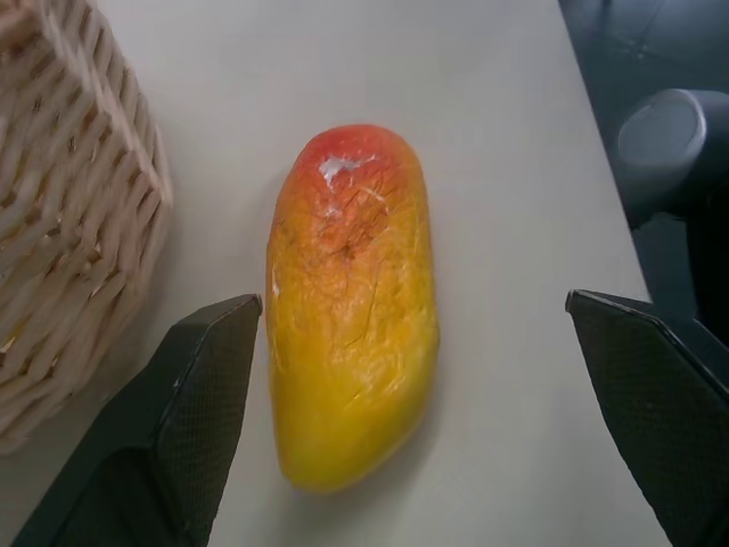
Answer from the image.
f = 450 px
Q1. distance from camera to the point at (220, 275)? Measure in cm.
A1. 15.9 cm from the camera.

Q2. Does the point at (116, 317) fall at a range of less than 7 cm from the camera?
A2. No.

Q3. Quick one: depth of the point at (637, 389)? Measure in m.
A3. It's about 0.077 m away.

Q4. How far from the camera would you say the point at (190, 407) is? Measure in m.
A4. 0.065 m from the camera.

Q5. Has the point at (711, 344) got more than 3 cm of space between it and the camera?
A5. Yes.

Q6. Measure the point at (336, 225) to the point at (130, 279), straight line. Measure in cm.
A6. Roughly 6.1 cm in a straight line.

